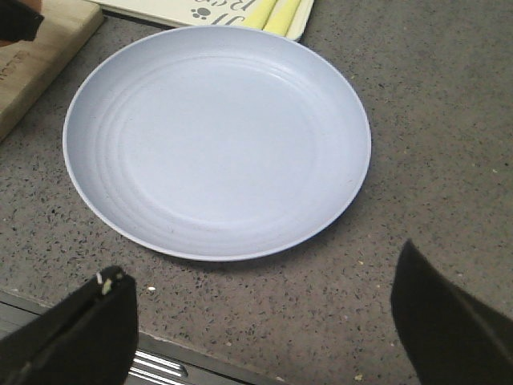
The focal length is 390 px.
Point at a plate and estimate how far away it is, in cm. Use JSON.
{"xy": [216, 140], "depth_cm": 32.1}
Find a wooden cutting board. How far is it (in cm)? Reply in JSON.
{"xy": [30, 64], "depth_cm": 33.8}
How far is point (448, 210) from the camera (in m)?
0.303
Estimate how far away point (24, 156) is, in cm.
30.5
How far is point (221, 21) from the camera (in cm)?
40.6
